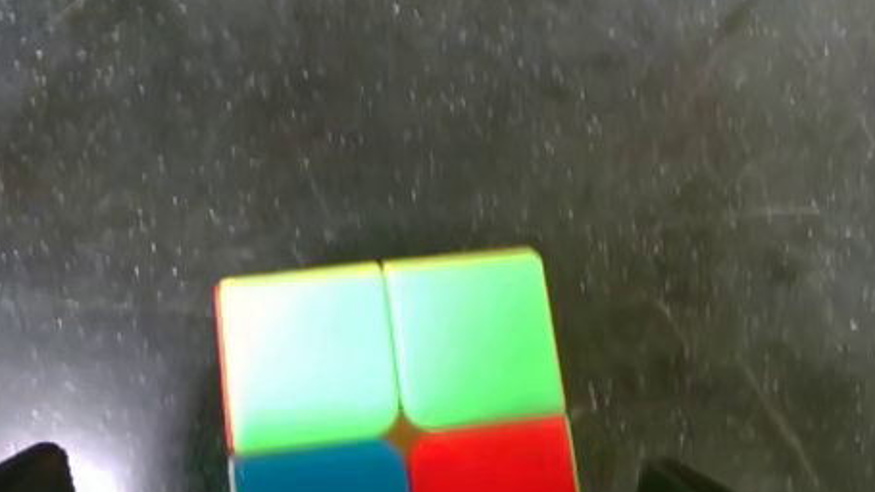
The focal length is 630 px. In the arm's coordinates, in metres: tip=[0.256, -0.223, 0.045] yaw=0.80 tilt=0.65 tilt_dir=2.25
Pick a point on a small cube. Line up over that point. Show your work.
Small cube: pixel (397, 427)
Going straight down, the gripper lands at: (356, 462)
Offset right in the image ≈ 0.004 m
Offset up in the image ≈ 0.007 m
Image right, in the arm's axes = (cos(yaw), sin(yaw)) = (cos(0.80), sin(0.80)) = (0.697, 0.717)
Image up, in the arm's axes = (-sin(yaw), cos(yaw)) = (-0.717, 0.697)
Move = offset right × image right + offset up × image up = 0.004 × (0.697, 0.717) + 0.007 × (-0.717, 0.697) = (-0.002, 0.008) m
New position = tip + move = (0.256, -0.223) + (-0.002, 0.008) = (0.254, -0.215) m
Length of the move = √((-0.002)² + 0.008²) = 0.008 m
Lined up already (within 0.02 m)? 0.008 < 0.02, so yes
